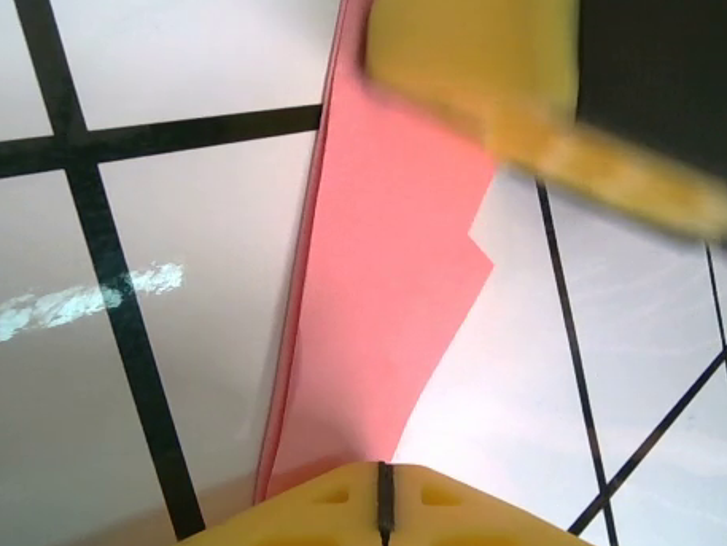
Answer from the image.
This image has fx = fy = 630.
Work out how far the surface at (171, 91) is from the surface at (69, 425). Give it in centimetres.
4.3 cm
Which is further off, the surface at (703, 317) or the surface at (69, 425)?
the surface at (703, 317)
What's nearer the camera in this picture, the surface at (89, 150) or the surface at (439, 395)?
the surface at (89, 150)
Camera distance of the surface at (171, 91) (centimetres)?
8.3 cm
What is the Euclidean distance between the surface at (261, 174) and the surface at (703, 317) (centimetres)?
17.5 cm
what is distance of the surface at (323, 484) to the camera
Give it in centimetres.
8.3 cm
Depth of the surface at (261, 174) from the viewer (centimetres)?
9.2 cm
Estimate the true distance between the surface at (89, 150) and the surface at (323, 484). Give it in centimetres.
5.1 cm
